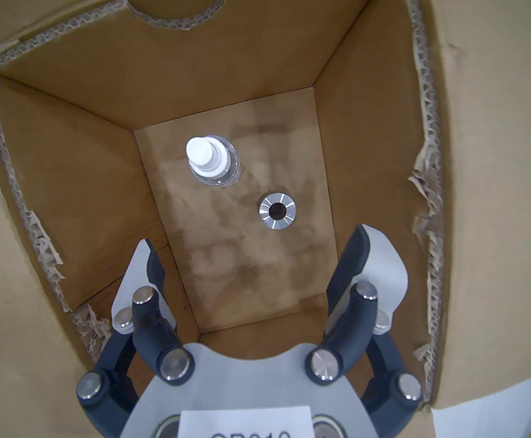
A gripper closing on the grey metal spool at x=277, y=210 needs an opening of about 1.6 inches.
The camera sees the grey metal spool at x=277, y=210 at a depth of 8.7 inches.
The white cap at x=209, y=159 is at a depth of 4.5 inches.
